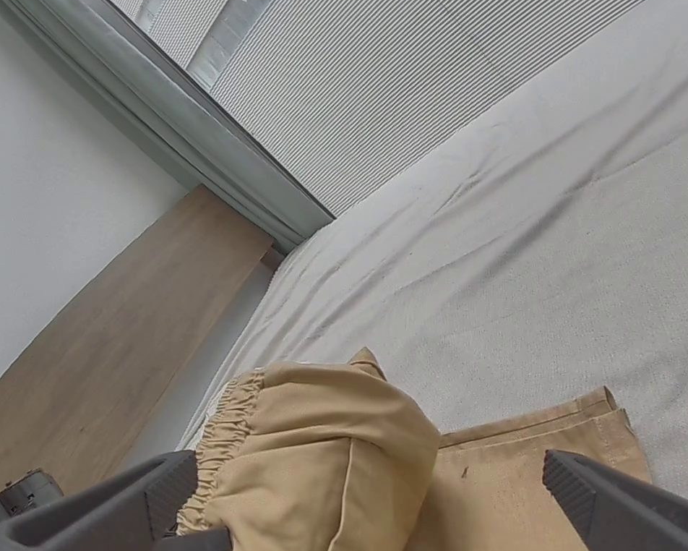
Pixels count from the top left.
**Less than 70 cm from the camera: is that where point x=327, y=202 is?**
no

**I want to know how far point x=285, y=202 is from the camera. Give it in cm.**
143

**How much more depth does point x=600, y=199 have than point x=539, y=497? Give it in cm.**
16

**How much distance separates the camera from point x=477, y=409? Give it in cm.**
32

